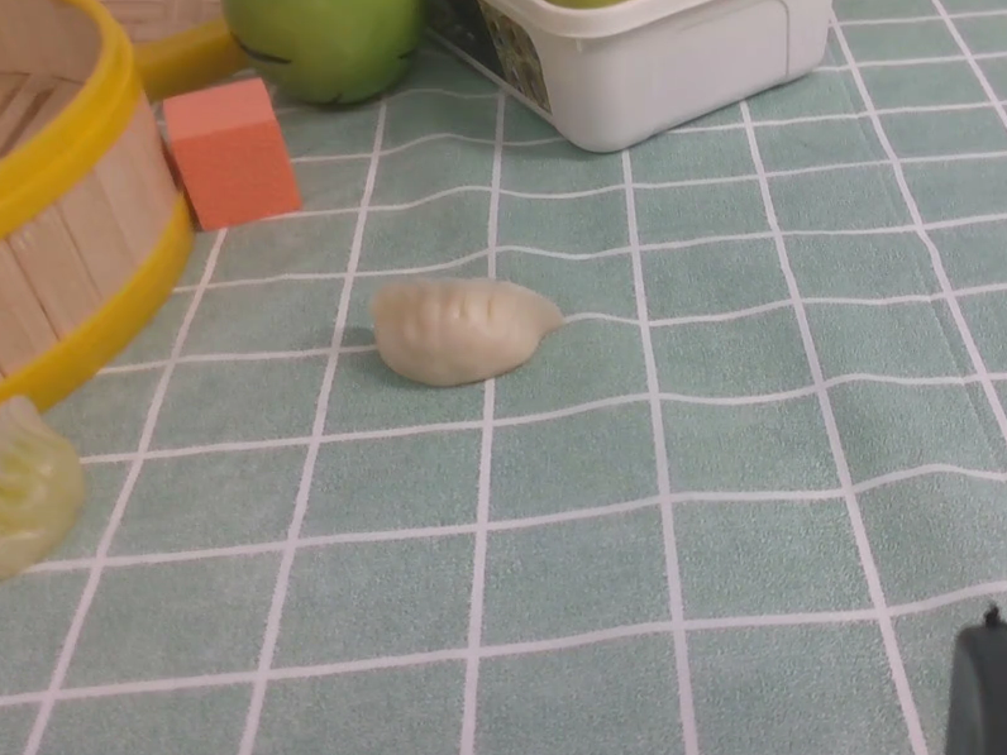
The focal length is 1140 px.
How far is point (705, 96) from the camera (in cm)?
43.6
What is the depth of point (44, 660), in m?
0.272
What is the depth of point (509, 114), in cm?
44.9
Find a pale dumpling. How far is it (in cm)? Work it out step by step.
Pixel: (462, 326)
Edge pixels: (375, 332), (549, 332)
Size in pixels = 549 - 375 = 174 px
Actual size ≈ 5.1 cm
Distance = focal length · actual size / size in pixels = 1140 · 5.1 / 174 = 33.4 cm
